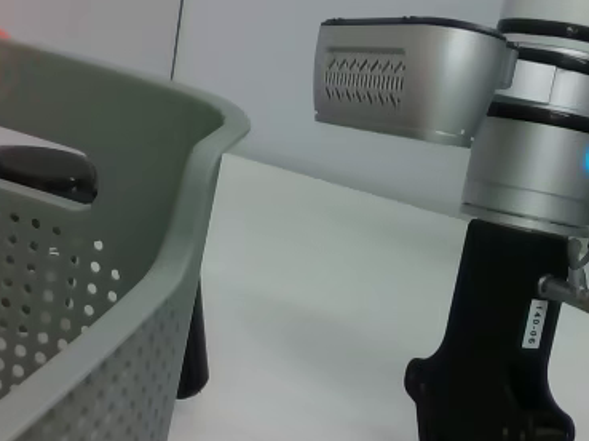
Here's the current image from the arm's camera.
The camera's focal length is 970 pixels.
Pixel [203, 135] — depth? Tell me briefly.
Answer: Pixel [203, 135] lies at roughly 14.9 in from the camera.
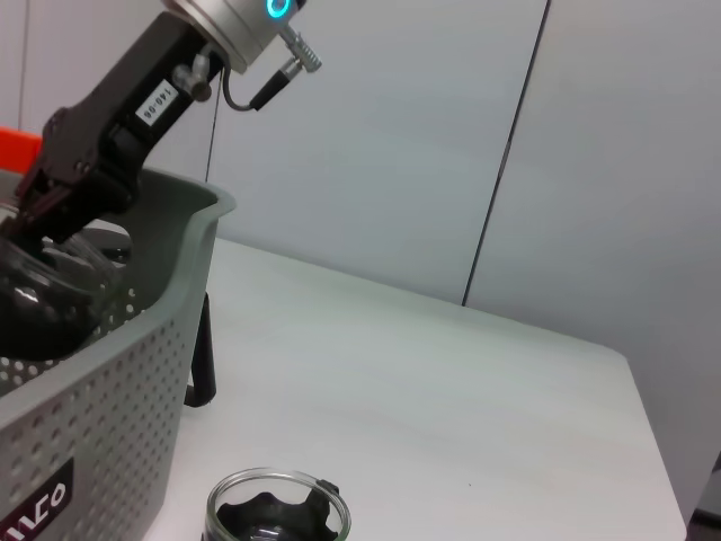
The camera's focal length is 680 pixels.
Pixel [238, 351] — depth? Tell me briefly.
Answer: Pixel [238, 351] lies at roughly 25.0 in from the camera.
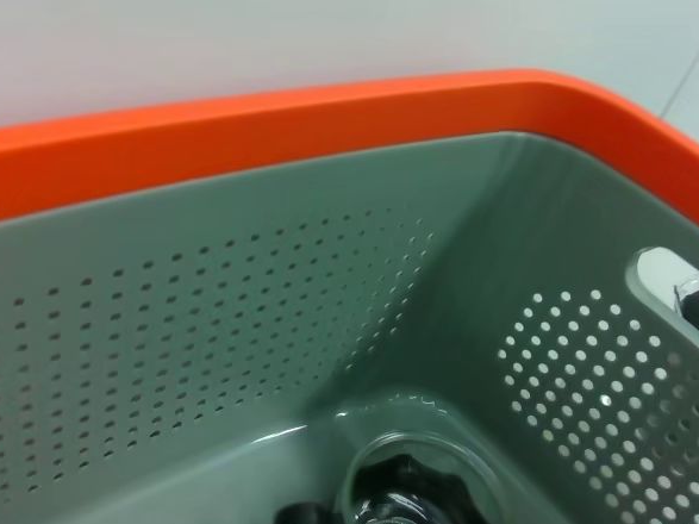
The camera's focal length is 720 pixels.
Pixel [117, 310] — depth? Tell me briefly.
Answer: Pixel [117, 310] lies at roughly 9.5 in from the camera.
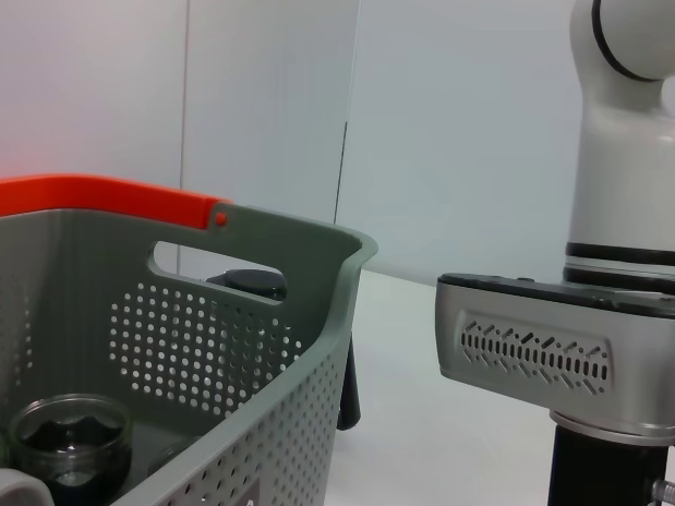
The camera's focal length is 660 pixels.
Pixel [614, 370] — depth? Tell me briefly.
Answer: Pixel [614, 370] lies at roughly 10.6 in from the camera.
